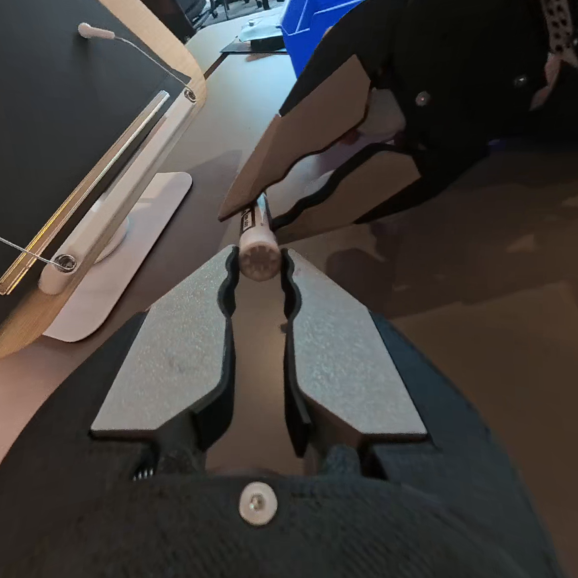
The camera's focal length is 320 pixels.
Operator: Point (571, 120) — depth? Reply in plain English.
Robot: It's 237 mm away.
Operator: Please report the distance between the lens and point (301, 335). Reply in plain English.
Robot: 88 mm, roughly.
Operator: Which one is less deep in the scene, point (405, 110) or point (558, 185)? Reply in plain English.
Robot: That's point (405, 110).
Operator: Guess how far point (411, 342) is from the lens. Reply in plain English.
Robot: 203 mm or so.
